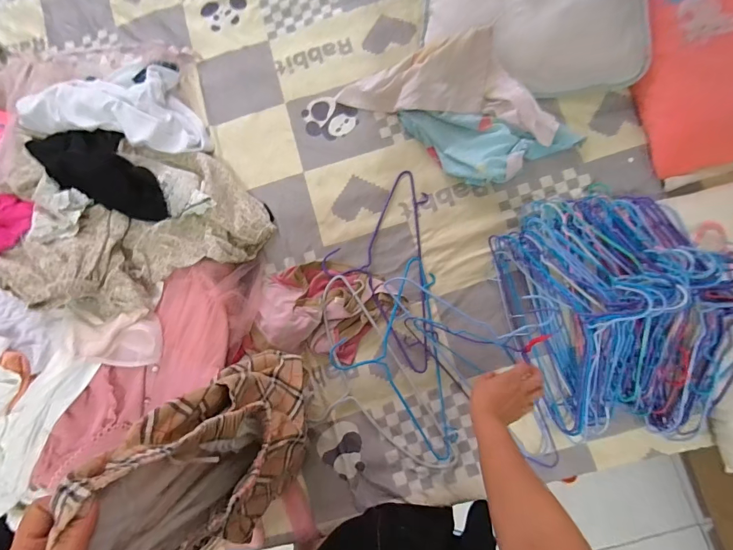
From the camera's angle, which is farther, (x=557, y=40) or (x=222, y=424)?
(x=557, y=40)

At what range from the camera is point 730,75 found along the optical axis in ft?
2.249

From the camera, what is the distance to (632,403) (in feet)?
2.162

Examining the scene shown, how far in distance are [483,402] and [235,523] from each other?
14.11 inches

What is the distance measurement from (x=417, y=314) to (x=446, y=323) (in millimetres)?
61

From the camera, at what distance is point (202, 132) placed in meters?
0.844

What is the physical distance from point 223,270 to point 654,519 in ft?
4.518

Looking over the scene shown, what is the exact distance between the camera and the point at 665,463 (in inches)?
41.52

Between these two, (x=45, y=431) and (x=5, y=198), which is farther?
(x=5, y=198)

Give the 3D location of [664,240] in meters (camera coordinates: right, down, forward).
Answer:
(0.546, -0.064, 0.673)

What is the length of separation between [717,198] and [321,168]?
753 millimetres

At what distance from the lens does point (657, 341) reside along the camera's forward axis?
63.4 centimetres

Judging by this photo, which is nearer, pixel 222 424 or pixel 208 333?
pixel 222 424

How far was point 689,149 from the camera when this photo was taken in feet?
2.339

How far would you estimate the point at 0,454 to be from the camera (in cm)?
63.9

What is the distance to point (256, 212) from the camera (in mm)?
798

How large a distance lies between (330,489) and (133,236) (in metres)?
0.650

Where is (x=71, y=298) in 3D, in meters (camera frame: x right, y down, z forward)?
(-0.538, 0.043, 0.670)

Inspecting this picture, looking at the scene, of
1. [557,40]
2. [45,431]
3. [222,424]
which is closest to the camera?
[222,424]

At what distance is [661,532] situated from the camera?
106.5 cm

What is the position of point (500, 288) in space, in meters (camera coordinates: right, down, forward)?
(0.269, 0.028, 0.737)

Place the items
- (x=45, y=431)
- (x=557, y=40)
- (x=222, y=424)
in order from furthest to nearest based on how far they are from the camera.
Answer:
(x=557, y=40), (x=45, y=431), (x=222, y=424)

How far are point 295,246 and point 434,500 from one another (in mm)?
578
